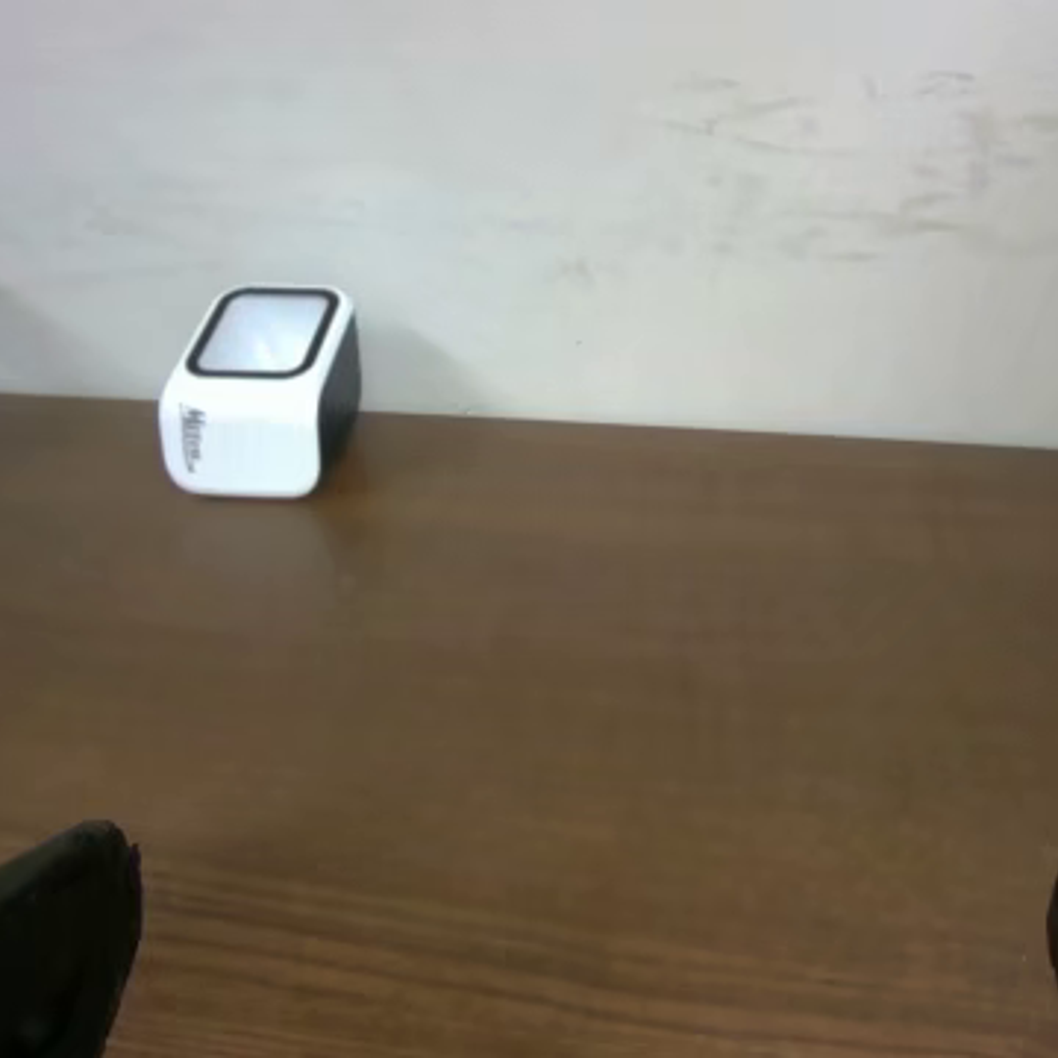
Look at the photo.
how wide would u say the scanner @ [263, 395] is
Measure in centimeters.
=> 11 centimeters.
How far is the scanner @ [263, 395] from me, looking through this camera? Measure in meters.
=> 0.52 meters.
